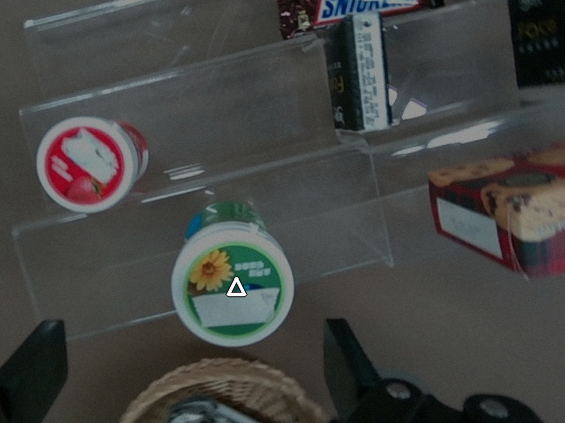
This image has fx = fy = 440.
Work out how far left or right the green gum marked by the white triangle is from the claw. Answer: 1.5 centimetres right.
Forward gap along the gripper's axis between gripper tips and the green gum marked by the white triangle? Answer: 3.8 centimetres.
